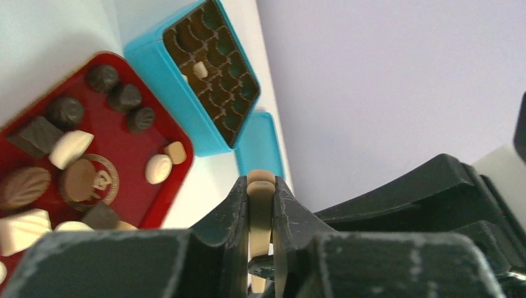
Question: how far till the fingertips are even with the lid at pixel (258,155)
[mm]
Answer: Around 272 millimetres

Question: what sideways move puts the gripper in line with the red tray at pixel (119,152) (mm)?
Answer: 152 millimetres to the left

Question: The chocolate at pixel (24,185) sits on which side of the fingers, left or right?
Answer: Left

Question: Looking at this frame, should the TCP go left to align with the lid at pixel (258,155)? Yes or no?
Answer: Yes

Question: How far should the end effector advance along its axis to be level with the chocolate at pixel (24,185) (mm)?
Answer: Around 22 millimetres

